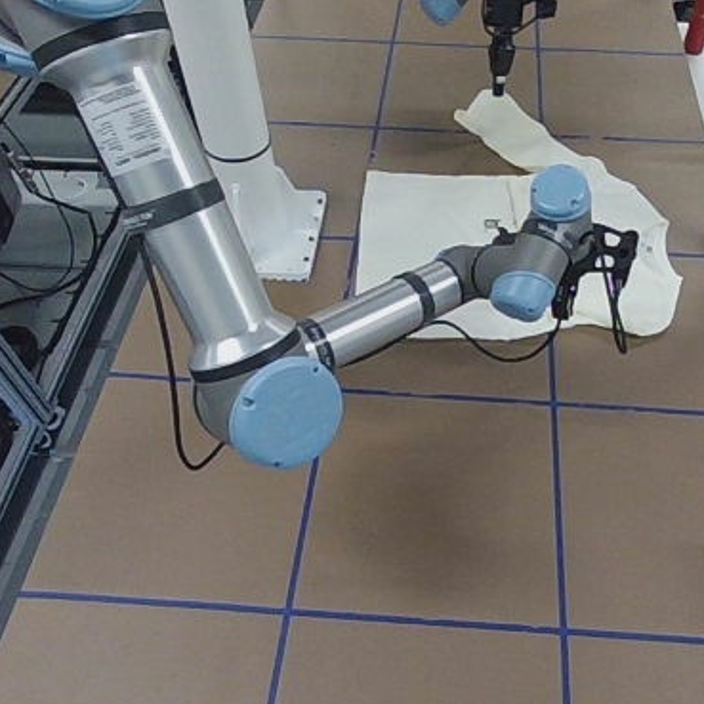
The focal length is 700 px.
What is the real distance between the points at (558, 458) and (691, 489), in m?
0.219
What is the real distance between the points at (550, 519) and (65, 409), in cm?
176.6
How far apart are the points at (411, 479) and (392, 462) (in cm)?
4.5
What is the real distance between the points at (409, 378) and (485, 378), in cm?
13.8
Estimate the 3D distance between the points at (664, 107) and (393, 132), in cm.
69.1
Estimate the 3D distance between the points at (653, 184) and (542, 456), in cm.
79.5
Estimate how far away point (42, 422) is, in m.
2.135
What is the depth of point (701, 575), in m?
1.060
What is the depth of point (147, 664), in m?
0.982
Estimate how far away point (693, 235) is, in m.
1.501
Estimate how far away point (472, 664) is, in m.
0.981
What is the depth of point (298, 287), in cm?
140.0
